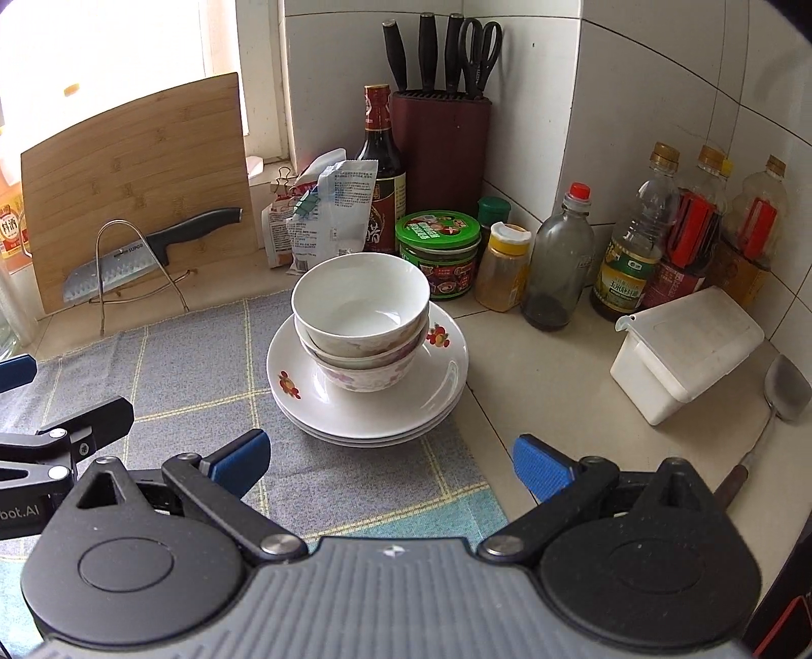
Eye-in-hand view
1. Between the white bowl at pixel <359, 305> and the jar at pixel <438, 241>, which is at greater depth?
jar
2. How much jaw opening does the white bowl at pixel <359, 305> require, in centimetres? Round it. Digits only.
11
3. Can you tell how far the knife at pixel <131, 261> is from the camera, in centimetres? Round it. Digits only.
39
